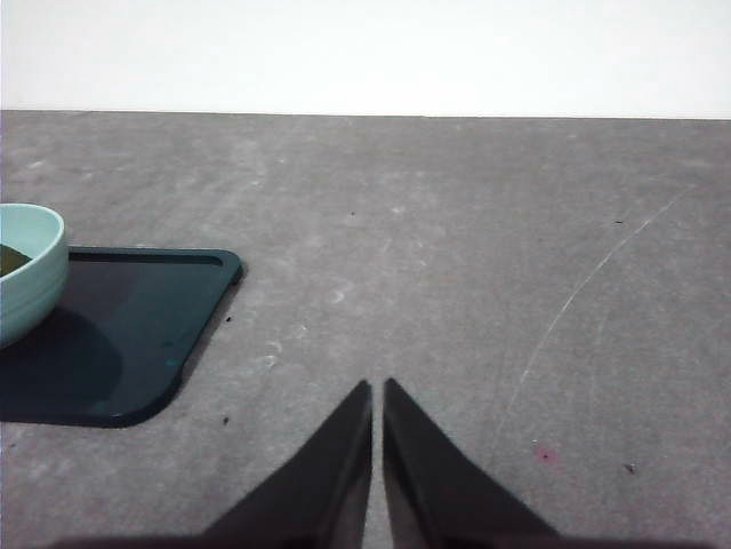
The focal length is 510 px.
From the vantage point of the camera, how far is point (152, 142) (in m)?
0.619

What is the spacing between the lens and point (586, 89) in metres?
0.642

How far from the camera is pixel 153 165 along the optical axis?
0.558 meters

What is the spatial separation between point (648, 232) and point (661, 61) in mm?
322

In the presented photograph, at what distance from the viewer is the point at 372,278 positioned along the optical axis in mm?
368

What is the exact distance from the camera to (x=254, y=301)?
348 mm

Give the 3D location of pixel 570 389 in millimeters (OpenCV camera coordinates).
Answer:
(104, 62, 275)

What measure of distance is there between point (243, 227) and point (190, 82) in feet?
1.189

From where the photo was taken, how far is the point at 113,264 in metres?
0.386

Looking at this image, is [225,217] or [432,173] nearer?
[225,217]

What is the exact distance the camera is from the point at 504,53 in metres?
0.630

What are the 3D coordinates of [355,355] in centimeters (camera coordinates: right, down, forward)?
(-1.1, 4.8, 30.2)

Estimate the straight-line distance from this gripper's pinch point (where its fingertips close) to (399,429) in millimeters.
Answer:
28

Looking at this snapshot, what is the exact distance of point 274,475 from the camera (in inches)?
3.16

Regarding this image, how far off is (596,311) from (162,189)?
1.327 feet

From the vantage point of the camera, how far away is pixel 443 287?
356mm

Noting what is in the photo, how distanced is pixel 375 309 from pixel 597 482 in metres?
0.162

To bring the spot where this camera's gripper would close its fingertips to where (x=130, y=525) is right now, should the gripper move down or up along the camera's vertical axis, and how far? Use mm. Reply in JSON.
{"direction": "down", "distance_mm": 77}

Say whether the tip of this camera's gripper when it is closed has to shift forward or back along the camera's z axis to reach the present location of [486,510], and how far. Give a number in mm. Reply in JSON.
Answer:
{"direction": "back", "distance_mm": 52}

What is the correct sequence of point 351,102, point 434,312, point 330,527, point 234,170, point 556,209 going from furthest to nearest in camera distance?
point 351,102 → point 234,170 → point 556,209 → point 434,312 → point 330,527

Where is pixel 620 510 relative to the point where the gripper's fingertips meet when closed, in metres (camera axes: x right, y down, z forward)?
(0.103, 0.070, 0.095)

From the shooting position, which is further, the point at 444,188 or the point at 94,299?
the point at 444,188

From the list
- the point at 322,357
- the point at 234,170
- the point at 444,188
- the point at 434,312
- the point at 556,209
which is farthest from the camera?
the point at 234,170

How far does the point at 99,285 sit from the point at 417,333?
22.6 centimetres

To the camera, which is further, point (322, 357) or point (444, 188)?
point (444, 188)

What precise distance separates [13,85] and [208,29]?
0.310 meters

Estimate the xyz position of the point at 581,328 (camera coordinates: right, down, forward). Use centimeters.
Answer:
(12.7, 3.4, 31.7)
